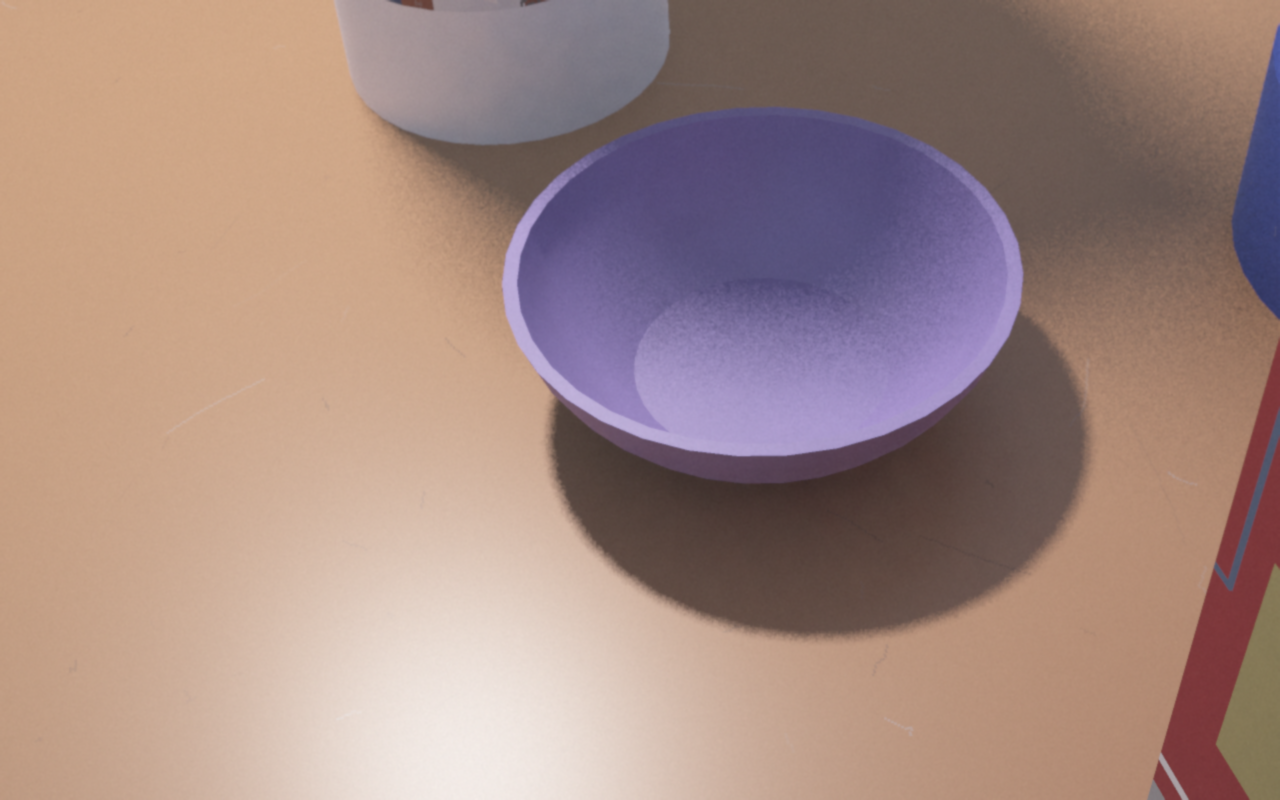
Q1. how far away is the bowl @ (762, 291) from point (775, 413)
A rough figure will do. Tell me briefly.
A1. Roughly 4 cm in a straight line.

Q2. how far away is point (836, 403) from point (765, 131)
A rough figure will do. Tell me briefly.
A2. Roughly 7 cm in a straight line.

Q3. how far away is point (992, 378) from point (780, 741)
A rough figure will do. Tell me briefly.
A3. Roughly 10 cm in a straight line.

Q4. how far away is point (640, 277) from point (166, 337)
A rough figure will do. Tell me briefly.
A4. Roughly 11 cm in a straight line.

